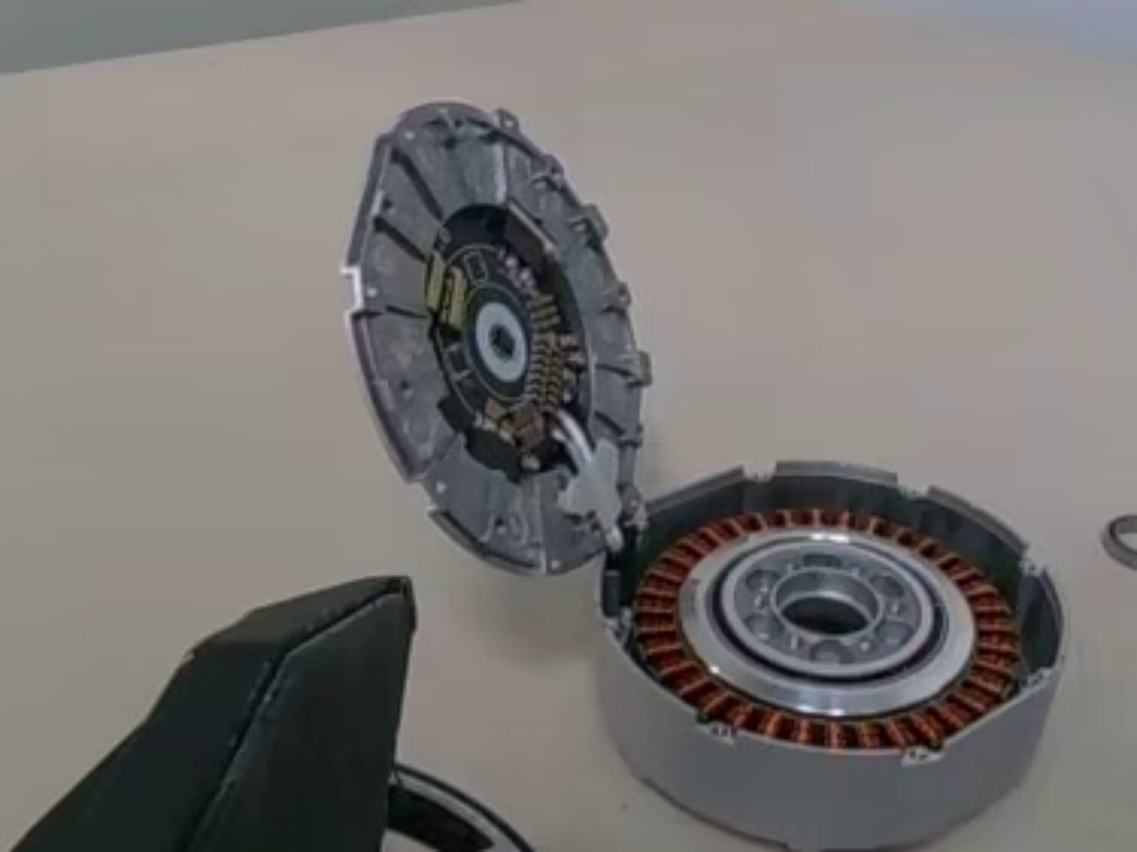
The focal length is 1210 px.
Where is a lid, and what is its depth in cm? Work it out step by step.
Location: (507, 371)
Edge pixels: (426, 108), (568, 569)
Span in the image = sqrt((568 - 426)^2 + (569 - 108)^2) = 482 px
Real span: about 8.0 cm
Distance from the camera = focal length * real span / span in the image = 1210 * 8.0 / 482 = 20.1 cm
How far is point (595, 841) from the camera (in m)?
0.20
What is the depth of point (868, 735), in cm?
19.3
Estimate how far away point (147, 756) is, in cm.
6.9
